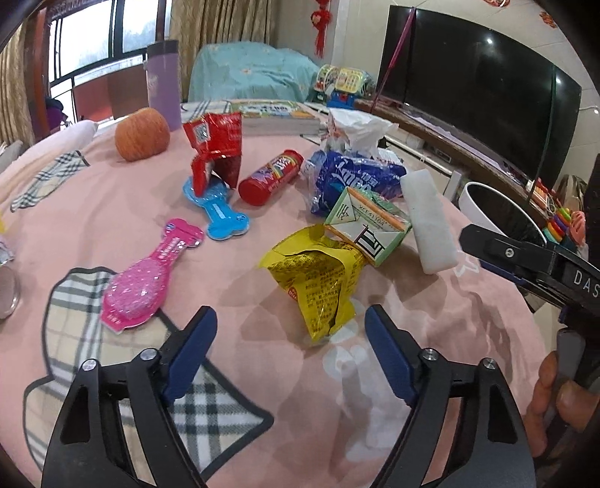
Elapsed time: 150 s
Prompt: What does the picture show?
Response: A dark two-jawed gripper faces a pink cloth scattered with wrappers, a small box, a white block and colorful objects, with a large dark TV screen and windows behind.

Prompt: What's the 3D distance the purple bottle @ (162,79) to the orange ball @ (142,133)?
Response: 141mm

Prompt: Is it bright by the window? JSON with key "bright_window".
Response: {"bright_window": true}

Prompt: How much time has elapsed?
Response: 150 seconds have elapsed.

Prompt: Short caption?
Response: Gripper over assorted items on pink cloth

